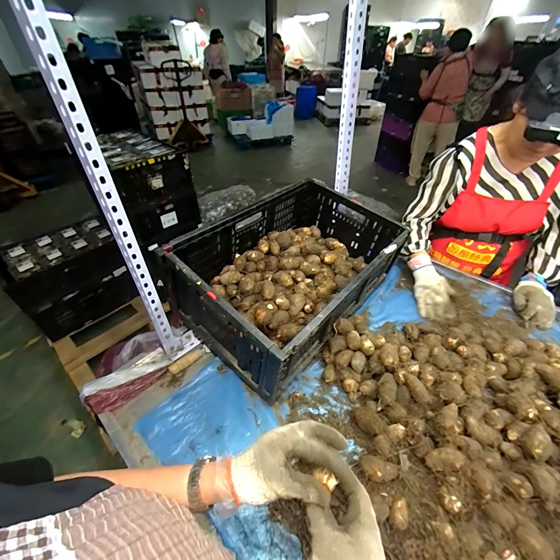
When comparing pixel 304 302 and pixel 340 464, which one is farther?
pixel 304 302

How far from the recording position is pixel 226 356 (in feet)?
2.282

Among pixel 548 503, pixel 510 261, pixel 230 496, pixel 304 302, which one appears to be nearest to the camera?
pixel 230 496

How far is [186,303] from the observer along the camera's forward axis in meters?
0.723

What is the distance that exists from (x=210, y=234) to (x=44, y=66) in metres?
0.445

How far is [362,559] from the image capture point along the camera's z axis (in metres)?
0.283

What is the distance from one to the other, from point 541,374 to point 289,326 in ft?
1.917

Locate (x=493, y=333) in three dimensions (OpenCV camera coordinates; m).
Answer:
(0.587, 0.146, 0.764)

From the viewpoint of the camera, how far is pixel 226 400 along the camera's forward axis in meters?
0.650

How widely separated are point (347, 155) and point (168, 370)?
843mm

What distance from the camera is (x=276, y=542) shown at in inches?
18.44

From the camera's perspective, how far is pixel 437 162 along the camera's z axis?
2.834ft

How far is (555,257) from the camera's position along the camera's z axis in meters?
0.847

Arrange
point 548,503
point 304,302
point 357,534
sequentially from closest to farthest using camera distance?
point 357,534 < point 548,503 < point 304,302

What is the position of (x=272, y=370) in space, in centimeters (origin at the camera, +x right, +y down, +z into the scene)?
(-1.5, 17.2, 53.0)

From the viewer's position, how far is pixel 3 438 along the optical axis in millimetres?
1346

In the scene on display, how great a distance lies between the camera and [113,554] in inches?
8.66

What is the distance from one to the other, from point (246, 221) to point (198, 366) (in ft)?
1.420

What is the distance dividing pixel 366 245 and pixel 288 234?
267 millimetres

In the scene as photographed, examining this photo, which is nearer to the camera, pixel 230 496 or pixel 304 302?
pixel 230 496

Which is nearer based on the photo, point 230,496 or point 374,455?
point 230,496

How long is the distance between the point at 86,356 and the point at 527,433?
6.310ft

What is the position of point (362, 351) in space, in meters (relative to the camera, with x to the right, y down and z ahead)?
(0.201, 0.176, 0.678)
